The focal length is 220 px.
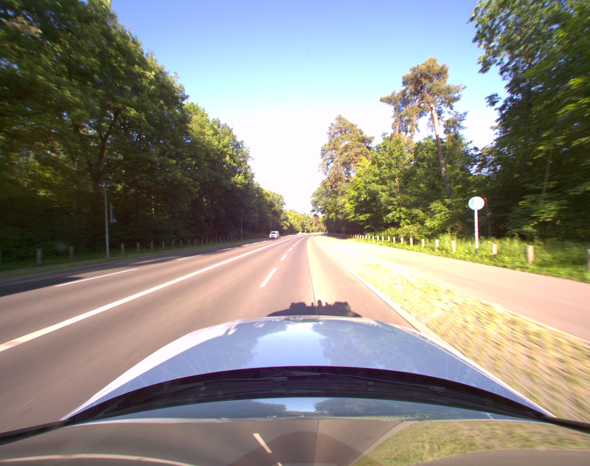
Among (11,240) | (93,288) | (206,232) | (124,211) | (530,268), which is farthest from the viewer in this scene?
(206,232)

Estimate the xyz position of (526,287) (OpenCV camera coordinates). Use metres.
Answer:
(5.67, 1.38, 5.50)

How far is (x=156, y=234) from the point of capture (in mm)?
25069

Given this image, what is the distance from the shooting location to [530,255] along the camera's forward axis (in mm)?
8356

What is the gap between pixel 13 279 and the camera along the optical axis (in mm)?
7390

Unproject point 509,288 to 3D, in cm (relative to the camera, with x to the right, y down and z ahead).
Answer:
(523, 140, 550)

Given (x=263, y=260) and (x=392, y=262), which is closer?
(x=392, y=262)

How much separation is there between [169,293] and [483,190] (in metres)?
17.7

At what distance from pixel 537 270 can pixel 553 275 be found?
1.64 feet

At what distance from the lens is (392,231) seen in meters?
22.9

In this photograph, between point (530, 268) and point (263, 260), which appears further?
point (263, 260)

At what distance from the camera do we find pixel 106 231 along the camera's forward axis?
1896 centimetres

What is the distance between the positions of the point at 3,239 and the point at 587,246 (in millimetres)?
27576

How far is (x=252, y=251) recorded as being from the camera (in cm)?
1760

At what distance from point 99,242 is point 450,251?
26.9 m

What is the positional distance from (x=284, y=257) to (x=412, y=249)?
9469mm

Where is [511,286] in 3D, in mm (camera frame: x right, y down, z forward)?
(5487, 1400, 5703)

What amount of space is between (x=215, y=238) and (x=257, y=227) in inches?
1191

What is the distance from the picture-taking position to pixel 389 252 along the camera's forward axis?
49.3 feet

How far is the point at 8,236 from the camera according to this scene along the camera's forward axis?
12247 millimetres

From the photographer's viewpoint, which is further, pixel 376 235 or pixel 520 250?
pixel 376 235

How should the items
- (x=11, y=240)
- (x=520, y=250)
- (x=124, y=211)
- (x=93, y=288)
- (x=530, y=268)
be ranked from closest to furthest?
(x=93, y=288) → (x=530, y=268) → (x=520, y=250) → (x=11, y=240) → (x=124, y=211)

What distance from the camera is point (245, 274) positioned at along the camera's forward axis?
26.2 ft
